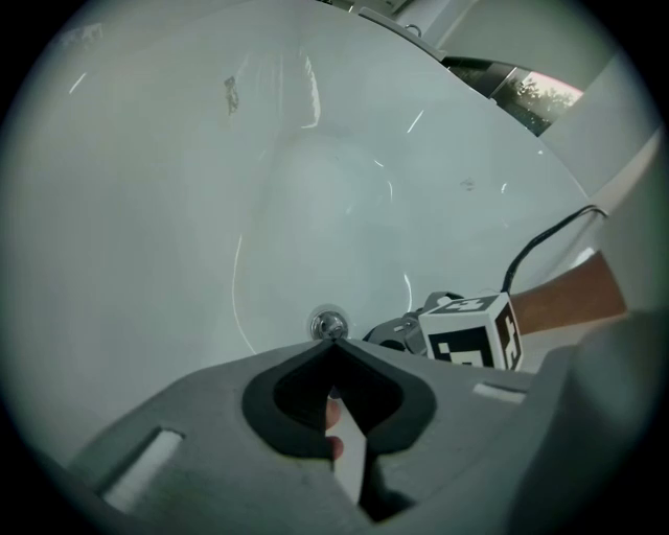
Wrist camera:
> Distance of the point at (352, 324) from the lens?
29.2 centimeters.
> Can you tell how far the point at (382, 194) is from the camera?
44.4 centimeters.
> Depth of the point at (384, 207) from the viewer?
42.6 centimeters.
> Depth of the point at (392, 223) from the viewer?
40.8 centimeters.
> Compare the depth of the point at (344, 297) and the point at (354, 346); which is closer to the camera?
The point at (354, 346).
